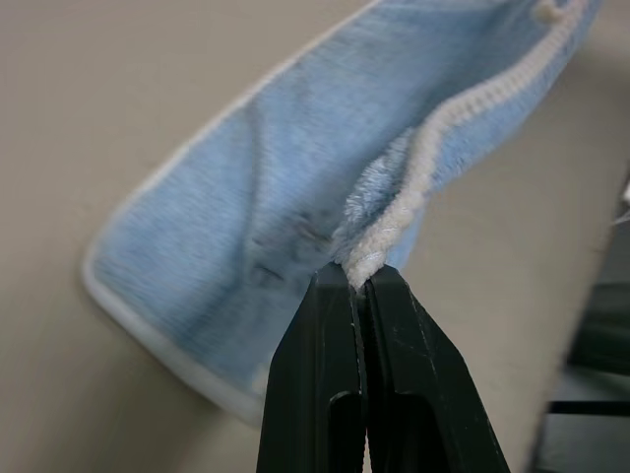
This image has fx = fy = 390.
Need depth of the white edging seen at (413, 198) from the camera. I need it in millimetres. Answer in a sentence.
The white edging seen at (413, 198) is at a depth of 93 millimetres.
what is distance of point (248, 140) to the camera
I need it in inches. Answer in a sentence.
Point (248, 140) appears at a camera distance of 8.4 inches.
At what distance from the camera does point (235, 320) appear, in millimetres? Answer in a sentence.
Seen from the camera, point (235, 320) lies at a depth of 161 millimetres.
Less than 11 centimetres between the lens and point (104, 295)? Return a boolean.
False
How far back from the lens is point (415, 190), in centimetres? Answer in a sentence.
Point (415, 190) is at a depth of 9.4 centimetres.
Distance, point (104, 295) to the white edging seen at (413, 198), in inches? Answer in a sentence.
In the real scene, point (104, 295) and the white edging seen at (413, 198) are separated by 5.2 inches, point to point.
